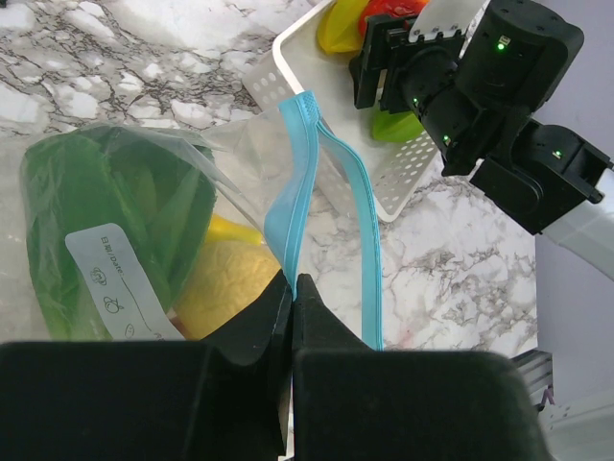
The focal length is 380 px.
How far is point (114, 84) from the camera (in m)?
0.316
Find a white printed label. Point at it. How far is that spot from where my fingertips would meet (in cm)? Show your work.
Where the fingertips would meet: pixel (293, 282), depth ≈ 14.9 cm
White printed label: pixel (125, 297), depth ≈ 20.1 cm
Forward = object depth - fingertip depth = 20.1 - 14.9 = 5.2 cm
Right of the fingertips ≈ -9.3 cm
Down from the fingertips ≈ 1.5 cm
Distance = √(forward² + right² + down²) = √(5.2² + (-9.3)² + 1.5²) = 10.8 cm
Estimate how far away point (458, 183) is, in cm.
61.5
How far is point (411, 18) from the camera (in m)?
0.357
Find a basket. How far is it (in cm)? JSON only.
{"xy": [314, 74], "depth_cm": 43.8}
